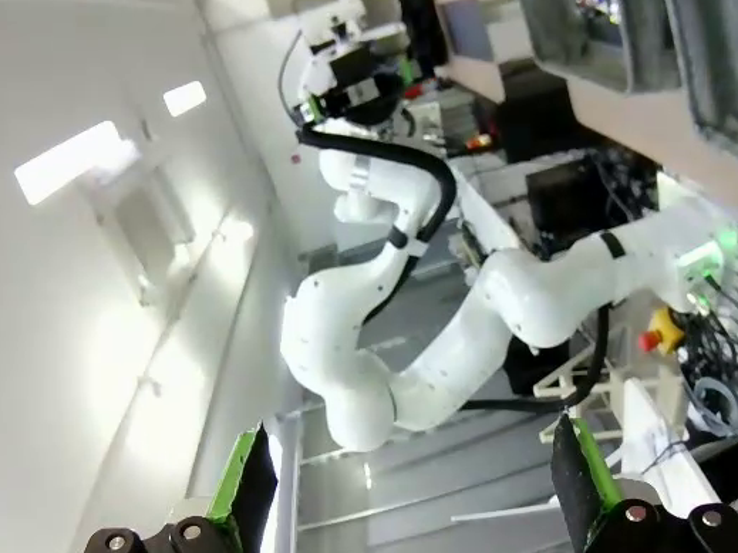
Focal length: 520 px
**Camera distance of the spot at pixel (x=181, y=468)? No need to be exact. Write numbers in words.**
Two hundred thirty-four centimetres.

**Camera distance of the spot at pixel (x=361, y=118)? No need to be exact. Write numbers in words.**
Fifty-five centimetres.

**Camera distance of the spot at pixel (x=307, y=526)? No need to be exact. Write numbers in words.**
Three hundred twenty-six centimetres.

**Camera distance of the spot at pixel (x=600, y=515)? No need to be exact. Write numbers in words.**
Nine centimetres.

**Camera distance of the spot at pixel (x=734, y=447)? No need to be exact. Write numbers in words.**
One hundred thirteen centimetres.

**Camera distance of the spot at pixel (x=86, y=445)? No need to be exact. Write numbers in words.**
One hundred seventy-six centimetres.

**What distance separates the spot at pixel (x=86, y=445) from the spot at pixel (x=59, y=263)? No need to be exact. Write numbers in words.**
Seventy-eight centimetres.

